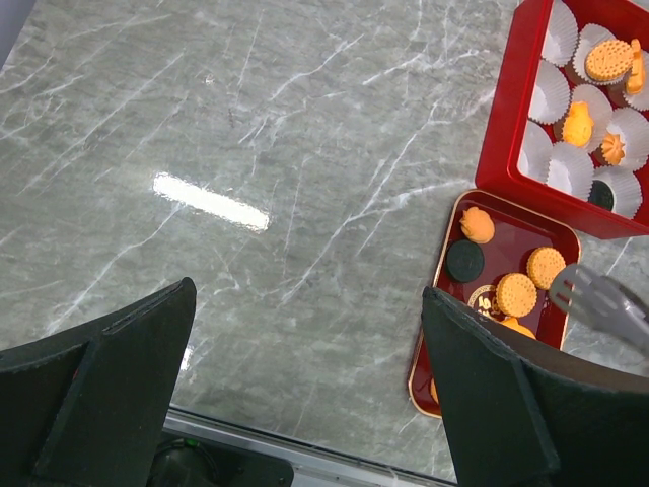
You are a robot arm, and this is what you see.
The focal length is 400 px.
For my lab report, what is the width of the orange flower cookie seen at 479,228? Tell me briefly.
Around 40 mm, I'd say.

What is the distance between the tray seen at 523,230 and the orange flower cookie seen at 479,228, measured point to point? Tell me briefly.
Straight line: 75 mm.

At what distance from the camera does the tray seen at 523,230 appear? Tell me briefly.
Around 452 mm.

